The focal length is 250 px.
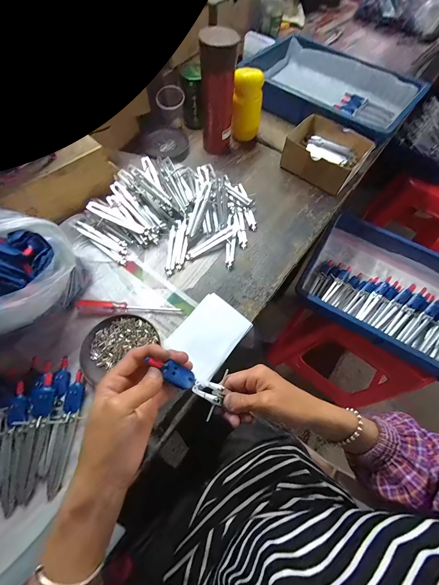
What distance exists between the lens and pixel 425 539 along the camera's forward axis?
0.662 ft

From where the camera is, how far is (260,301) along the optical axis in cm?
44.5

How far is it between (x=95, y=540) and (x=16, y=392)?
231 mm

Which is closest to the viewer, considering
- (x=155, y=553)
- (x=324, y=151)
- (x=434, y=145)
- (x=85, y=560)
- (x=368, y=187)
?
(x=85, y=560)

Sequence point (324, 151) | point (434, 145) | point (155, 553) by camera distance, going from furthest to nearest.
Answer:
1. point (434, 145)
2. point (324, 151)
3. point (155, 553)

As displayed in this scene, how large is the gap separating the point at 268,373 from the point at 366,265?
1.710 ft

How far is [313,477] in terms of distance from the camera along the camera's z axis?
1.203 ft

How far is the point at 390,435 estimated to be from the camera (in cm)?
29.1

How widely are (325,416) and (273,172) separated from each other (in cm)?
52.6

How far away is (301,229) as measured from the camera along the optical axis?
1.694 feet

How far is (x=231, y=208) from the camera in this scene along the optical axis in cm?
51.1

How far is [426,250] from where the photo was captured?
0.607 meters

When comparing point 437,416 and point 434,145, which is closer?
point 434,145

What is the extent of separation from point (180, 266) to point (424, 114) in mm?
890

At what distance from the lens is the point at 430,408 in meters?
1.119

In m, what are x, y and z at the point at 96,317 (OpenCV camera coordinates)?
(-0.209, 0.043, 0.418)

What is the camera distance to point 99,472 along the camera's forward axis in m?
0.208

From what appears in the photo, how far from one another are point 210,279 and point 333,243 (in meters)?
0.410

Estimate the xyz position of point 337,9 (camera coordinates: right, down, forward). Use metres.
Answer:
(0.440, -1.057, 0.919)

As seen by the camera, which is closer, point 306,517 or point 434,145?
point 306,517

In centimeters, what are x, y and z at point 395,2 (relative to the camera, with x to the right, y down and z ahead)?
(59.3, -97.4, 82.7)

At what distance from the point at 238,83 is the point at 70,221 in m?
0.447

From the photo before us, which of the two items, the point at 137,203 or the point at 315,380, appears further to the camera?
the point at 315,380
